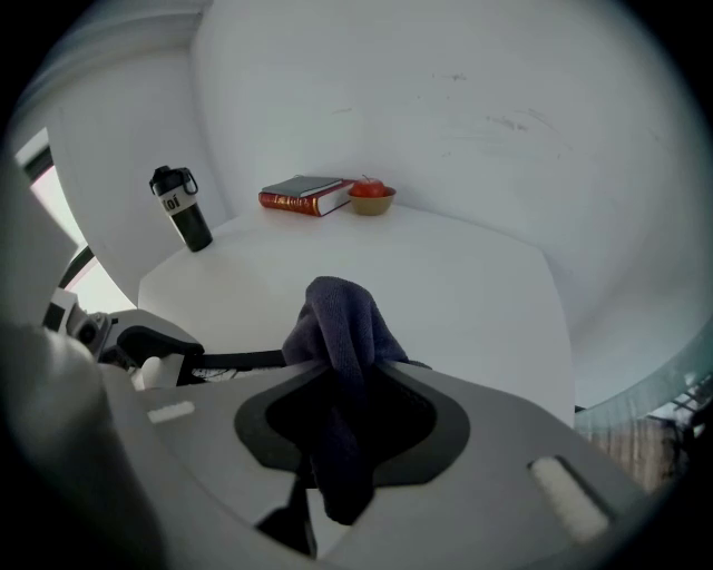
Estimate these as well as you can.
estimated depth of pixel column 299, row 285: 230 millimetres
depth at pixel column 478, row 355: 143 millimetres
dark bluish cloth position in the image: column 340, row 324
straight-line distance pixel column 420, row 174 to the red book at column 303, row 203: 298 millimetres
